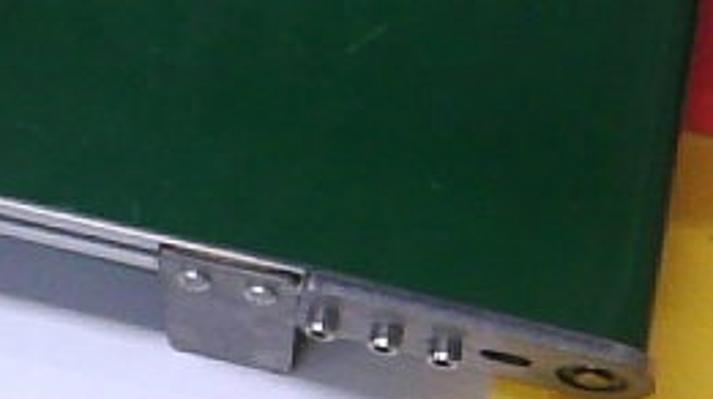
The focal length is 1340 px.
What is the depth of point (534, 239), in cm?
30.1
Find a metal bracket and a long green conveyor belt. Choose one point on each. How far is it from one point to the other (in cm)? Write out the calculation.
Metal bracket: pixel (228, 307), depth ≈ 31.8 cm
Long green conveyor belt: pixel (282, 12), depth ≈ 32.1 cm
Difference across the image ≈ 7.1 cm
Depth difference = 32.1 − 31.8 = 0.3 cm
Total distance = √(difference across the image² + depth difference²) = √(7.1² + 0.3²) = 7.1 cm
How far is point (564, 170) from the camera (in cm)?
30.7
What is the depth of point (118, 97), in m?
0.311
